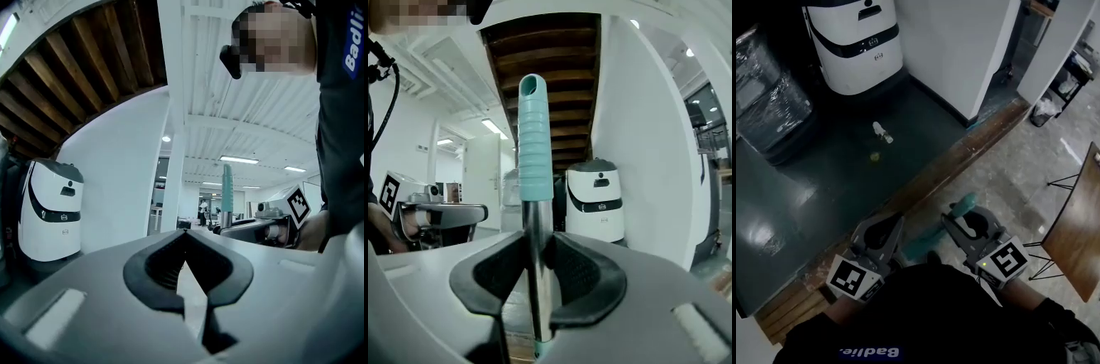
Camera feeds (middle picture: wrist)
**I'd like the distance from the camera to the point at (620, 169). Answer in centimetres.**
It's about 131.4 cm away.

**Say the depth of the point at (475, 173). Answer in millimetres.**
Somewhere near 2430 mm.

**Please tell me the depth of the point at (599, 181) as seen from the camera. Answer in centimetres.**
Somewhere near 116.5 cm.

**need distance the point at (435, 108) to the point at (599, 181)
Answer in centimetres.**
About 277.3 cm apart.

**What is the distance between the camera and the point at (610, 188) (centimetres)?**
Depth: 117.5 cm.

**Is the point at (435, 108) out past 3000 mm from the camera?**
nope

